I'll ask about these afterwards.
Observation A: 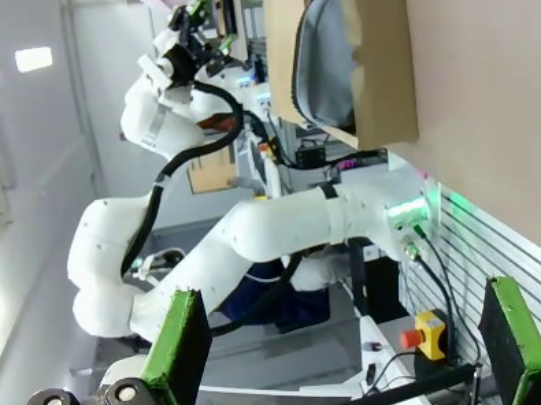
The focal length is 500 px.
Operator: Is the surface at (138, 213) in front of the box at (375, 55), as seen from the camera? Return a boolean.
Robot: False
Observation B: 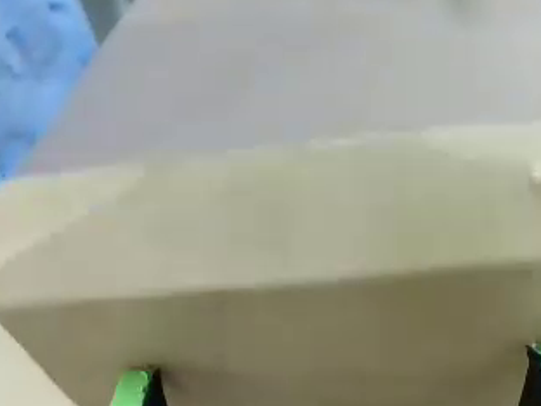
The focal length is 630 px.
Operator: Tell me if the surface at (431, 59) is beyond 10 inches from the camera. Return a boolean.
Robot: True
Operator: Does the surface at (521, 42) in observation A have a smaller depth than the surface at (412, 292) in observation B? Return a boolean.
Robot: False
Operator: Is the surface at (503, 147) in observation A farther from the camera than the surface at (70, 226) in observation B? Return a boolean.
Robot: True
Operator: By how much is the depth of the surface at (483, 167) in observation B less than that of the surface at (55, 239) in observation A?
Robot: 141.2 inches
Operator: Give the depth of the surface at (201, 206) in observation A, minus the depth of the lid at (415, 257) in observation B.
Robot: 176.6 inches
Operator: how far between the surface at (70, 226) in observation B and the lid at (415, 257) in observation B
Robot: 2.6 inches
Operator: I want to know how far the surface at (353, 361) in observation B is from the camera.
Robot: 4.8 inches
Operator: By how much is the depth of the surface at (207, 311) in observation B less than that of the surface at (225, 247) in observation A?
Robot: 31.7 inches
